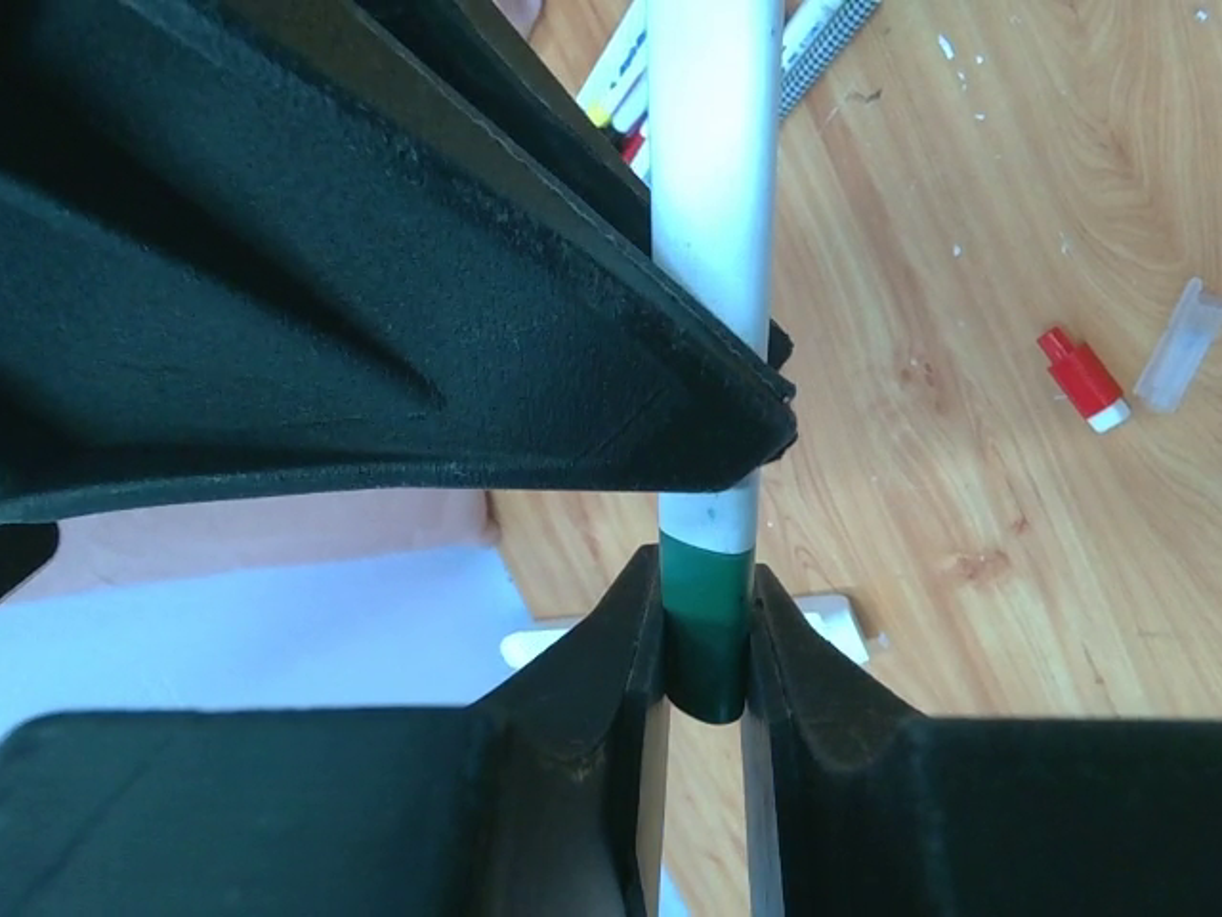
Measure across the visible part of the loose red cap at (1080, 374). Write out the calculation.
True size ≈ 4.2 cm
Opposite edges: (1047, 330), (1118, 425)
Size in the image = √((1118 − 1047)² + (425 − 330)²) = 119 px
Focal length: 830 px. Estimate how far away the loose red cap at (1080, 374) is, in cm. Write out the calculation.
Depth = focal length × true size / size in the image = 830 × 4.2 / 119 = 29.3 cm
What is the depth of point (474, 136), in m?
0.072
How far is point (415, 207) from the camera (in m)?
0.071
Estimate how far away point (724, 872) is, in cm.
64.5
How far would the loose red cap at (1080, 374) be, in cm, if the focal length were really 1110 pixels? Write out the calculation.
Depth = focal length × true size / size in the image = 1110 × 4.2 / 119 = 39.2 cm
